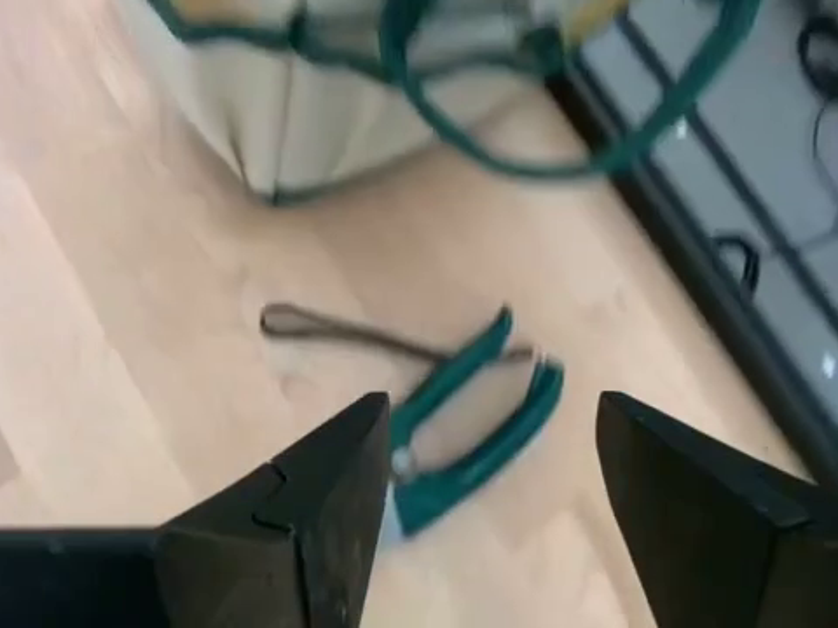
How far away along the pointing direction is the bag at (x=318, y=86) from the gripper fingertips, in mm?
102

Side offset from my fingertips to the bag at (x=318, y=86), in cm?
4.9 to the left

